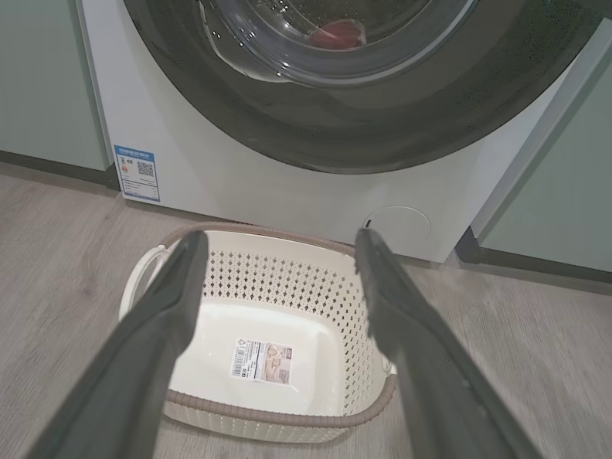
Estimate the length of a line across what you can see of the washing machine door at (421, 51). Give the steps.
Physical size ≈ 48.0 cm
Edges: (149, 51), (579, 51)
Size in pixels = 579 - 149 = 430 px
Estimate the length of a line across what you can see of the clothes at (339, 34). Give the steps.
Physical size ≈ 7.1 cm
Edges: (308, 38), (365, 32)
Size in pixels = sqrt((365 - 308)^2 + (38 - 32)^2) = 57 px
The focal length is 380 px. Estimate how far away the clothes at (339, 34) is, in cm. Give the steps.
Distance = focal length * physical size / size in pixels = 380 * 7.1 / 57 = 47.3 cm
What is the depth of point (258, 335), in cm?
57.1
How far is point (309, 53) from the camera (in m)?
0.490
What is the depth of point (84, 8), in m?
0.485
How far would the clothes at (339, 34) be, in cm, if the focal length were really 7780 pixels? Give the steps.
Distance = focal length * physical size / size in pixels = 7780 * 7.1 / 57 = 969.1 cm
